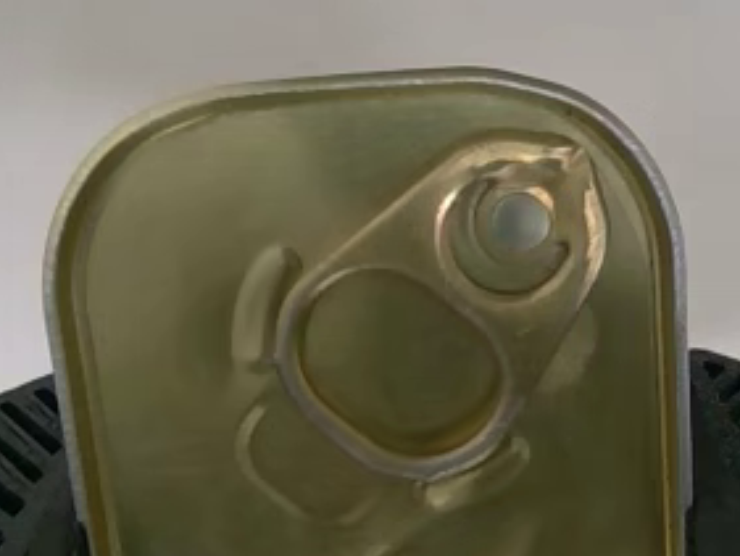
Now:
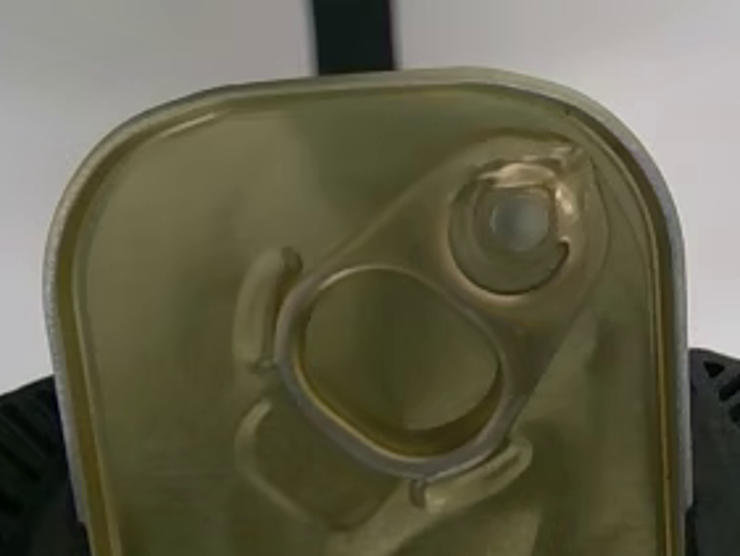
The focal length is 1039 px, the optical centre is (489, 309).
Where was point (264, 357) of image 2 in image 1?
moved
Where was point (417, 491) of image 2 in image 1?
moved
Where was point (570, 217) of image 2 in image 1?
moved
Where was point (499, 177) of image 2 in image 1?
moved
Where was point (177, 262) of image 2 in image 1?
moved
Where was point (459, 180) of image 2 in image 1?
moved
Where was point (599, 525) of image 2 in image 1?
moved
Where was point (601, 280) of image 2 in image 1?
moved
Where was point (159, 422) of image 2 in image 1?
moved
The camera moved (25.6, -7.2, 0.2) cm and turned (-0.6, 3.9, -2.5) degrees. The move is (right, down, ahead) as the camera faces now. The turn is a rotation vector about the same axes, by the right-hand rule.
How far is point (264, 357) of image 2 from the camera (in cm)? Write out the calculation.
In image 1: it moved, so can't triangulate
Estimated depth ≈ 9.0 cm
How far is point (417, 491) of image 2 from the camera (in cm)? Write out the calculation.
In image 1: it moved, so can't triangulate
Estimated depth ≈ 9.2 cm
